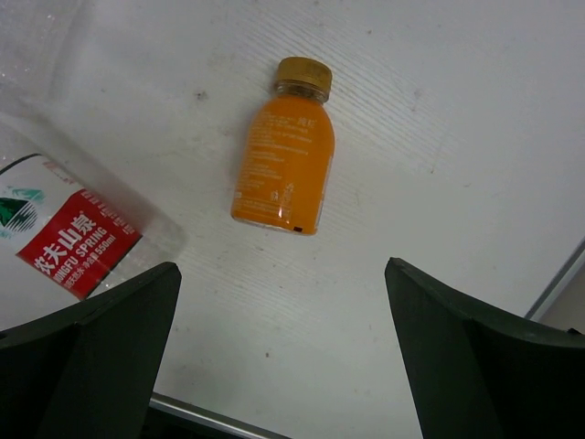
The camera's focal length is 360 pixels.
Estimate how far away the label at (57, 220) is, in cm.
22.6
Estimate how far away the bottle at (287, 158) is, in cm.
23.7
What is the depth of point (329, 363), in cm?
35.6
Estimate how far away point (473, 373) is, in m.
0.077
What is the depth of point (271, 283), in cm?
32.2
